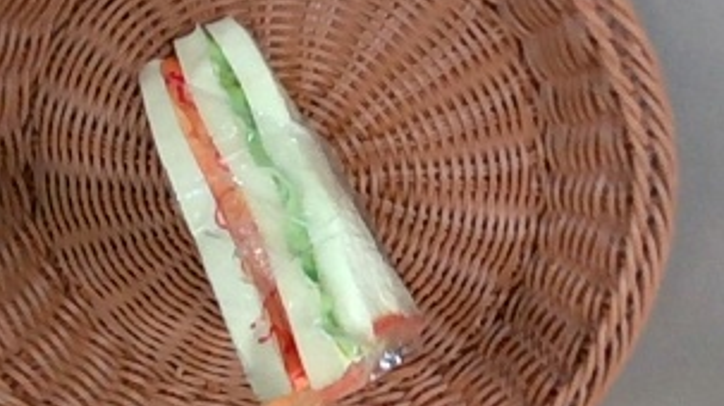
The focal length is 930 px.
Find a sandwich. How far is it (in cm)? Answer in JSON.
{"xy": [318, 311], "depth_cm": 29.0}
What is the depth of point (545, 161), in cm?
38.0
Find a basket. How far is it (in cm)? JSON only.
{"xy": [457, 37], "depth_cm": 36.6}
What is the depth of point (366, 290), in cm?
29.6
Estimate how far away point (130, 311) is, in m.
0.409
